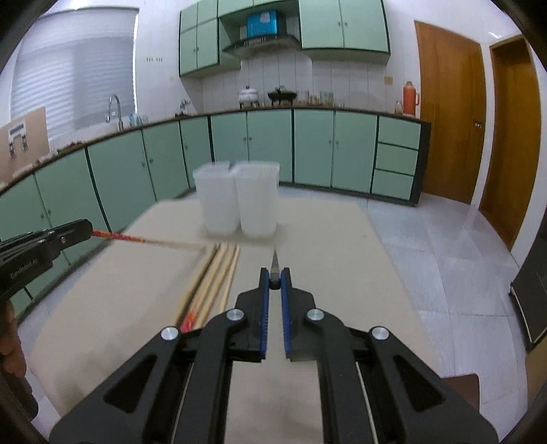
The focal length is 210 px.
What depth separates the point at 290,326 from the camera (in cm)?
7.3

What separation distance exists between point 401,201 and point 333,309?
5.783ft

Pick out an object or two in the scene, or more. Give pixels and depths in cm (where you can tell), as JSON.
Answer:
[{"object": "white plastic twin-compartment holder", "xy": [240, 201], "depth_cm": 36.0}, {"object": "red-ended wooden chopstick", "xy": [144, 241]}]

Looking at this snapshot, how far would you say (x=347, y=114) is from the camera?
1464 millimetres

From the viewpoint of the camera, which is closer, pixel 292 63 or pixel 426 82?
pixel 426 82

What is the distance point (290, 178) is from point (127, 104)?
1867 mm

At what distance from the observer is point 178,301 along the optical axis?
251mm

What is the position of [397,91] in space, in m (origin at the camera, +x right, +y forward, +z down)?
(1.248, 1.542, -1.344)

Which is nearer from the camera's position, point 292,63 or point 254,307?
point 254,307

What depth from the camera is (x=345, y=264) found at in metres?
0.308

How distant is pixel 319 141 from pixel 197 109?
1.784 meters

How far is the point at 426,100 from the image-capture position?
143.8 cm

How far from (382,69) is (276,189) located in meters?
2.183

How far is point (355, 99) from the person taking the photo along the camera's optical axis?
178.1cm

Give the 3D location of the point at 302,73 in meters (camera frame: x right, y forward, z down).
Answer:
(0.309, 1.839, -1.633)

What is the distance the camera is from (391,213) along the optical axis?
4.893ft

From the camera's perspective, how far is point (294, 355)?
6.2cm

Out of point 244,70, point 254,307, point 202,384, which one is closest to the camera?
point 202,384
